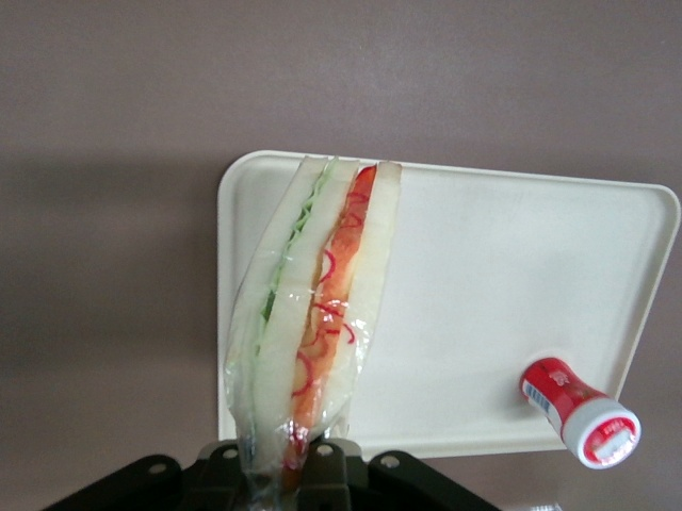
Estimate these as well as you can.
Prompt: More than 3 inches wide: is that true of the bottle? Format: JSON
Response: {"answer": false}

Prompt: Estimate the distance from the camera to the tray. In inches, please. Format: JSON
Response: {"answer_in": 13.9}

Prompt: Which would the camera see as farther away: the bottle or the sandwich? Format: JSON
Response: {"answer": "bottle"}

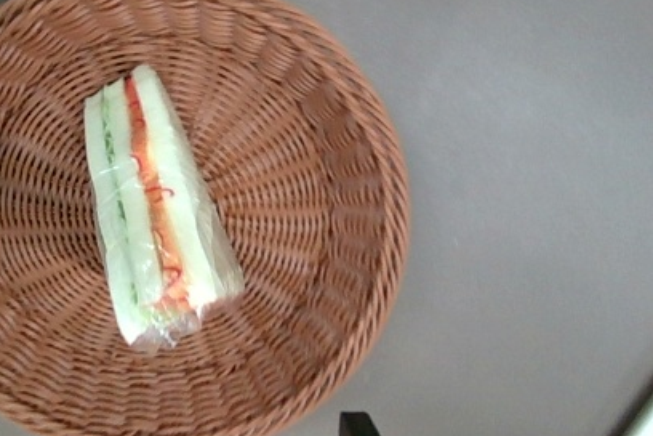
Prompt: More than 1 inch wide: is that true of the sandwich? Format: JSON
Response: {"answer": true}

Prompt: Estimate the distance from the camera to the sandwich. In inches, please. Format: JSON
Response: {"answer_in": 12.1}

